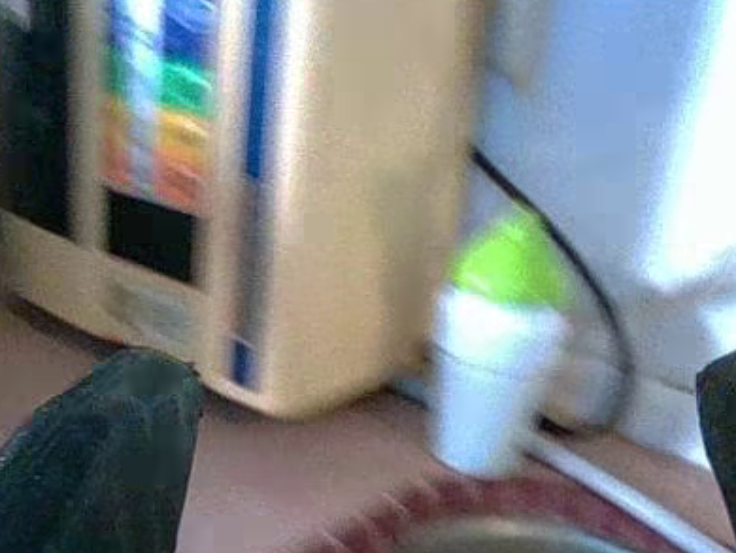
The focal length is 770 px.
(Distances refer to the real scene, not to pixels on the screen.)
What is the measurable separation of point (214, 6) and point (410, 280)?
149 millimetres

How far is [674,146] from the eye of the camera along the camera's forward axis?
36.0 cm

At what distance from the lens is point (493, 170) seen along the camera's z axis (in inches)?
16.24

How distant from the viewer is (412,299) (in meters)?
0.377

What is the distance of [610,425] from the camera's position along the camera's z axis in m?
0.379

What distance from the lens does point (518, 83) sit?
15.80 inches

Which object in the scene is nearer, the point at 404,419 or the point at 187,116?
the point at 187,116

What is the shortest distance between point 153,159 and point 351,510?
16.9cm

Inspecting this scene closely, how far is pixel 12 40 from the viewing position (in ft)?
1.257

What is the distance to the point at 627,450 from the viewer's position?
374 mm

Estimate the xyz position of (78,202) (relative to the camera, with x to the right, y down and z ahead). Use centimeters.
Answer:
(-13.6, -3.4, 36.5)

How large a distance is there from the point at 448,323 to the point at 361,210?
0.197 ft

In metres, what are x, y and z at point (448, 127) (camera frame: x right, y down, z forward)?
(0.038, -0.070, 0.364)

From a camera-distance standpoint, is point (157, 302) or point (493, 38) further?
point (493, 38)

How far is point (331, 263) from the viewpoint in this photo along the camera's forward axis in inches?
12.27

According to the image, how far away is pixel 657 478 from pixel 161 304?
0.803 feet

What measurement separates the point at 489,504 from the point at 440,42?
201 millimetres

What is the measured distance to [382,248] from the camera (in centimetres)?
33.6

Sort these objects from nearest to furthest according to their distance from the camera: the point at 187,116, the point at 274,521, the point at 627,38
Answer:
the point at 274,521
the point at 187,116
the point at 627,38

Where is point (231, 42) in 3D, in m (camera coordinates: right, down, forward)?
(-0.052, -0.089, 0.297)

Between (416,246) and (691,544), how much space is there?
0.177 m

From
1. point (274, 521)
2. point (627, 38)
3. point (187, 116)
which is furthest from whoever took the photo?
point (627, 38)

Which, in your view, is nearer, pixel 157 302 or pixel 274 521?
pixel 274 521
